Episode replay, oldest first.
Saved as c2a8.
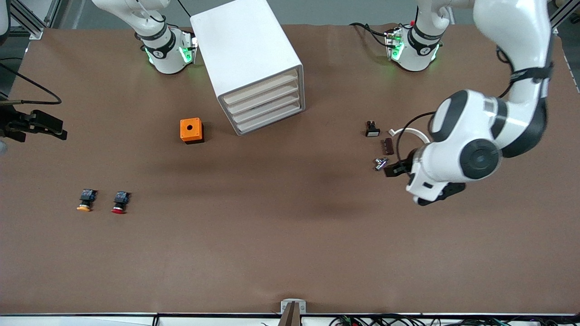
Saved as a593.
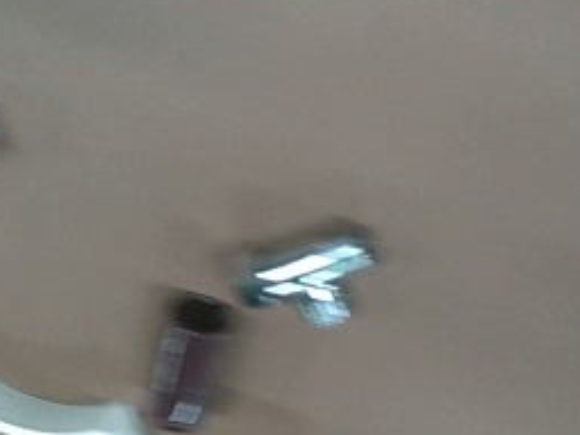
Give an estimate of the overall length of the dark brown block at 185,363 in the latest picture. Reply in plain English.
6.4 centimetres end to end.
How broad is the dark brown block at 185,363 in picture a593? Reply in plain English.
Roughly 3.0 centimetres.
